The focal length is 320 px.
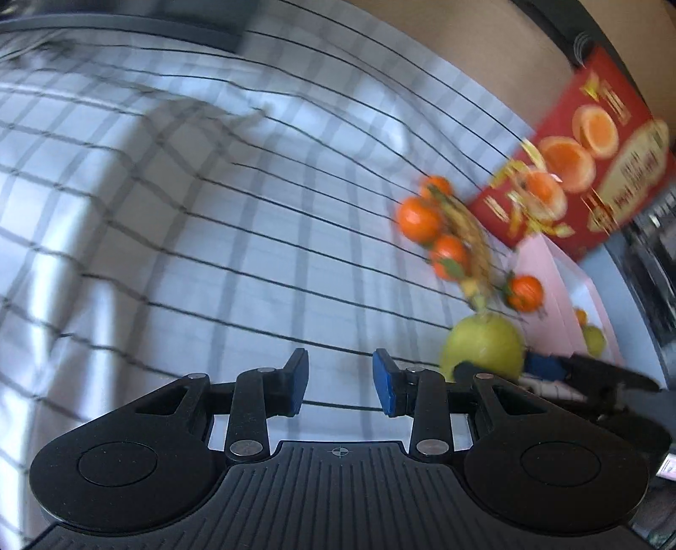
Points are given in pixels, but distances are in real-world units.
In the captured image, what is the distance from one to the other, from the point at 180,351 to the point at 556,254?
0.489m

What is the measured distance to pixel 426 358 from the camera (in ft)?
0.765

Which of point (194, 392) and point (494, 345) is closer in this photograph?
point (194, 392)

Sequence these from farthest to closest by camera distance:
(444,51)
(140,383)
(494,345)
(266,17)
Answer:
(444,51) → (266,17) → (494,345) → (140,383)

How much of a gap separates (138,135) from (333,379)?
21.3 cm

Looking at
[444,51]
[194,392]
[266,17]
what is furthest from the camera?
[444,51]

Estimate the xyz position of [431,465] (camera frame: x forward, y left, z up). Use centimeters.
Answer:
(5.6, -1.9, -3.9)

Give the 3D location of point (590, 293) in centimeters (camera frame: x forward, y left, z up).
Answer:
(42.5, -44.2, -2.6)

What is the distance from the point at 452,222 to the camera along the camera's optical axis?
0.348 metres

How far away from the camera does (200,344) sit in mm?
161

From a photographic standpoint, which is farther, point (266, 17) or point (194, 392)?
point (266, 17)

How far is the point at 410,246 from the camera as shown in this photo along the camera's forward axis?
0.309 m

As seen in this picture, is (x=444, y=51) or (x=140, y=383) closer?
(x=140, y=383)

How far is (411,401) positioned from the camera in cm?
9.6

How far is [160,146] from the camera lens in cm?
19.2

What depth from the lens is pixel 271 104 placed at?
0.290 metres

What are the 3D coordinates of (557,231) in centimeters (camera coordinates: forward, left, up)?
(39.2, -33.2, 7.2)

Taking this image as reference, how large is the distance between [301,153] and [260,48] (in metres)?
0.138

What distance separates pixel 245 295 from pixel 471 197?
37.8 cm

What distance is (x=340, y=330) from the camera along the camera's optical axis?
21.2 cm

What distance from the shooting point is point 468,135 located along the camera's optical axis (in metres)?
0.407

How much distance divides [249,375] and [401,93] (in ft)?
1.223

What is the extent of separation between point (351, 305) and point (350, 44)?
0.321m
